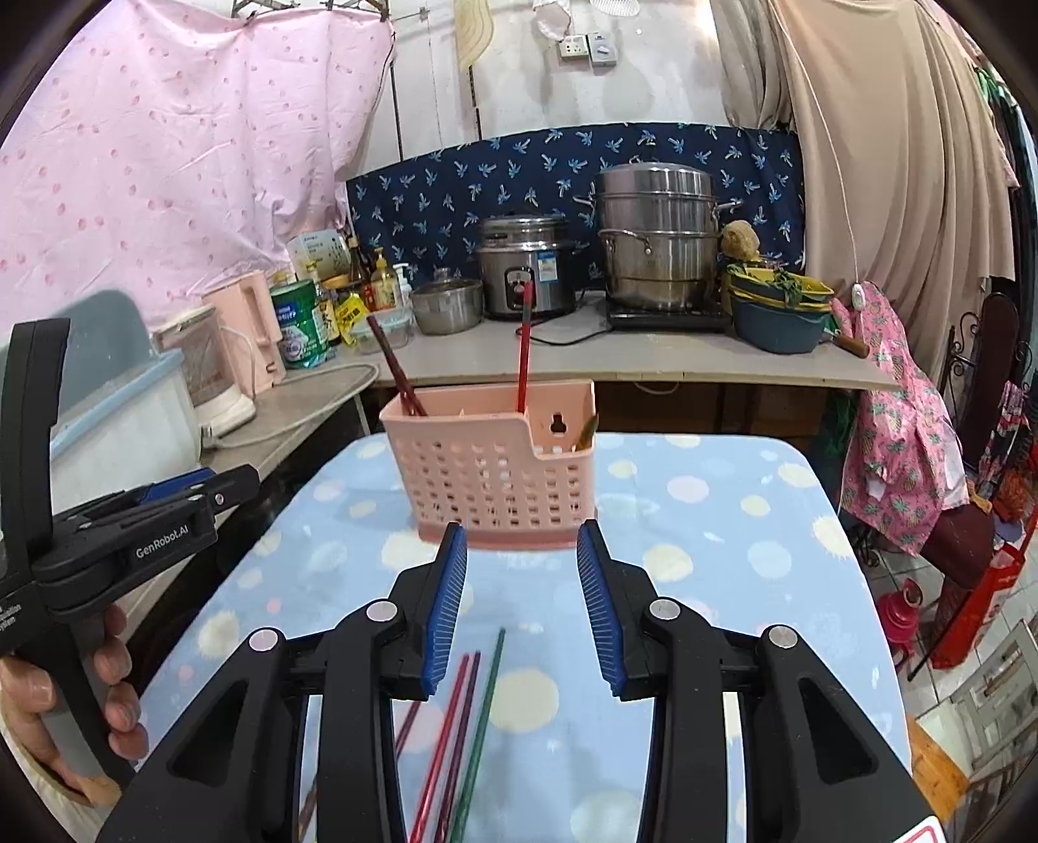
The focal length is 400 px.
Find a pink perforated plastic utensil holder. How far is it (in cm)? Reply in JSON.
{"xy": [477, 463], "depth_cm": 34.2}
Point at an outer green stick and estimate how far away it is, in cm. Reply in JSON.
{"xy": [492, 683], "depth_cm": 26.1}
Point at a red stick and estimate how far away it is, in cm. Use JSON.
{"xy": [459, 680], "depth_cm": 26.4}
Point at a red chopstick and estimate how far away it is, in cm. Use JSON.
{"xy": [520, 399], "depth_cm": 36.5}
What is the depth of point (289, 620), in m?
0.317
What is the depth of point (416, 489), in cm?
37.8
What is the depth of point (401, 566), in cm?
37.8
